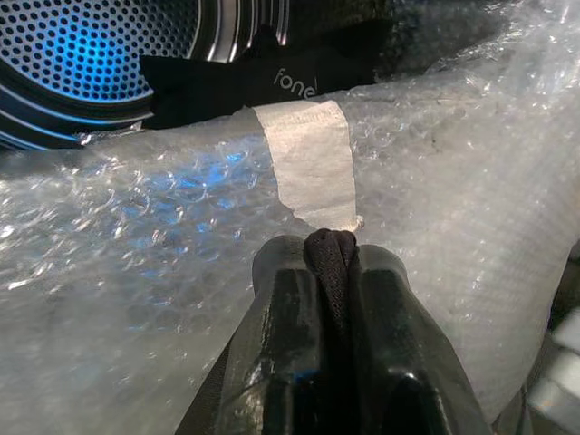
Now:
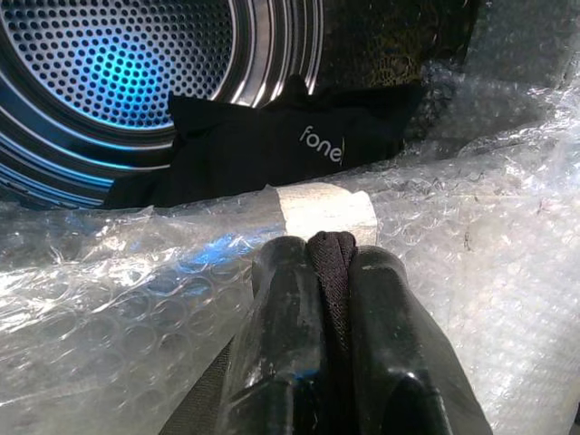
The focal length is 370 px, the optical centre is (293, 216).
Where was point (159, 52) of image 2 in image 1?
[123, 19]
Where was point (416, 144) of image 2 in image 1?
[386, 78]
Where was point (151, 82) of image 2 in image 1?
[119, 52]
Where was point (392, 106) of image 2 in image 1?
[361, 43]
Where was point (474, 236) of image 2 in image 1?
[440, 137]
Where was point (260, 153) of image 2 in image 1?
[236, 100]
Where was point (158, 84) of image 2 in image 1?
[126, 54]
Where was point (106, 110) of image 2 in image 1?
[78, 86]
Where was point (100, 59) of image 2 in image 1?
[61, 30]
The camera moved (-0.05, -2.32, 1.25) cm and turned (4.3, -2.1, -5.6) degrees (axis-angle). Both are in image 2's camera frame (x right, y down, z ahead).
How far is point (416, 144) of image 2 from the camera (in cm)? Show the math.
Match in image 1: (386, 78)
Lens distortion: small
Without the rotation = (386, 78) rotated by (-4.3, 2.1, 5.6) degrees = (410, 118)
Shift in y = 118 - 144 = -26 px
Pixels from centre = 118 - 216 = -98 px
Depth = (focal length × move down - pixels from centre × move ahead) / shift = (370 × (-2.32) - (-98) × 1.25) / (-26) = (-858.4 - (-122.5)) / (-26) = -735.9 / (-26) = 28.3 cm
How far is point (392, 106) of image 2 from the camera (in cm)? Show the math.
Match in image 1: (361, 43)
Lens distortion: small
Without the rotation = (361, 43) rotated by (-4.3, 2.1, 5.6) degrees = (388, 82)
Shift in y = 82 - 106 = -24 px
Pixels from centre = 82 - 216 = -134 px
Depth = (focal length × move down - pixels from centre × move ahead) / shift = (370 × (-2.32) - (-134) × 1.25) / (-24) = (-858.4 - (-167.5)) / (-24) = -690.9 / (-24) = 28.8 cm
